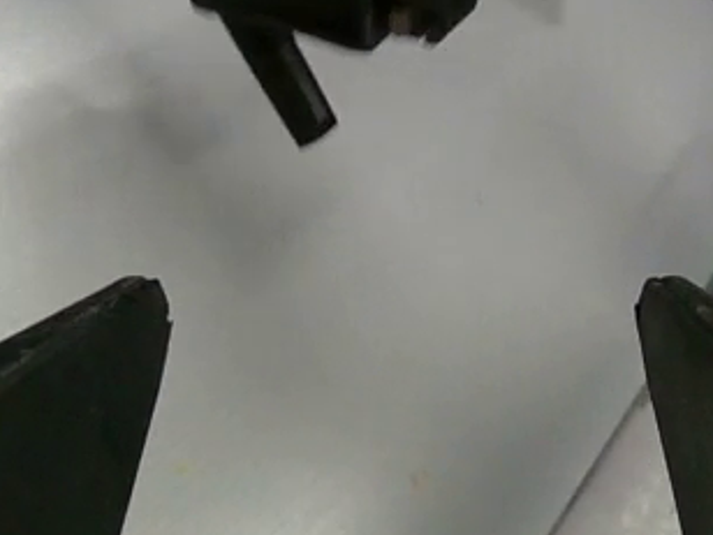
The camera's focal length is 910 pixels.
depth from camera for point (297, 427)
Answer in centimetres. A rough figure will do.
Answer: Point (297, 427) sits about 37 centimetres away.
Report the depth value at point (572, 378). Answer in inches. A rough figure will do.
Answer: 19 inches or so.
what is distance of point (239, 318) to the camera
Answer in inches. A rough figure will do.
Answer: Its depth is about 15 inches.
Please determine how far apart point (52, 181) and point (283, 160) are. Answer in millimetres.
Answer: Just about 104 millimetres.
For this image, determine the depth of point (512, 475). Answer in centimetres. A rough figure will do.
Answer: Looks like 43 centimetres.
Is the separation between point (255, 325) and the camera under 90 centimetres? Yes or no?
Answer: yes
